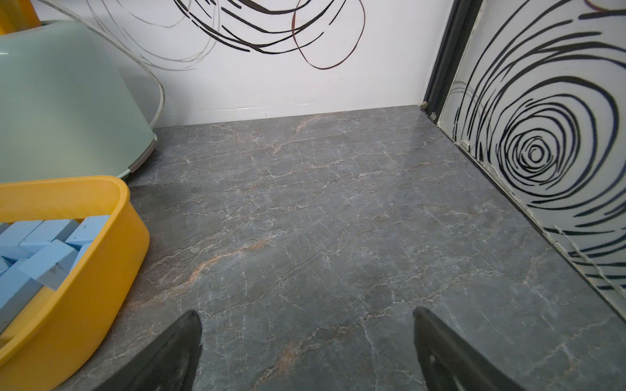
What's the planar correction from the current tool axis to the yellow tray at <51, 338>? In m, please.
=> left by 0.157 m, then down by 0.046 m
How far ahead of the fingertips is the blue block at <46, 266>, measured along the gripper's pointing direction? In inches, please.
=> 3.1 in
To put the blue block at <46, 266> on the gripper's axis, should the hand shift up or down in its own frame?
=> down
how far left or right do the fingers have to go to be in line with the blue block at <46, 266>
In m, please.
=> left by 0.227 m
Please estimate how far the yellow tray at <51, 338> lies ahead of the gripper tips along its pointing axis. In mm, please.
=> 19 mm
